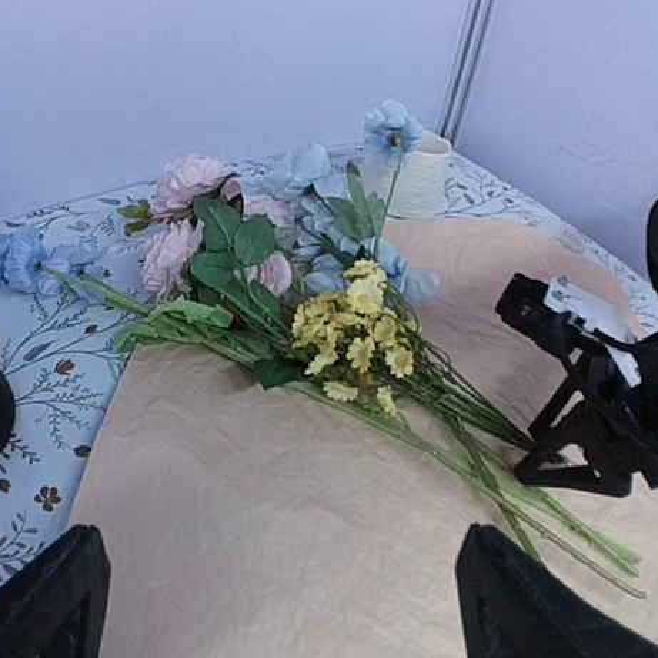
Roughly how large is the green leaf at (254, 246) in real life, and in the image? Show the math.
True span ~ 3.6 cm
Edge pixels: (254, 217), (254, 264)
Apparent span = 264 - 217 = 47 px
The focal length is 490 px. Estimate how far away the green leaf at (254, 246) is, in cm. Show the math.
Depth = focal length * true span / apparent span = 490 * 3.6 / 47 = 37.5 cm
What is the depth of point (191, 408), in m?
0.314
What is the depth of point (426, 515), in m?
0.276
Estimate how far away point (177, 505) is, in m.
0.262
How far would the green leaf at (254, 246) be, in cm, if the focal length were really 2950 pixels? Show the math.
Depth = focal length * true span / apparent span = 2950 * 3.6 / 47 = 226.0 cm
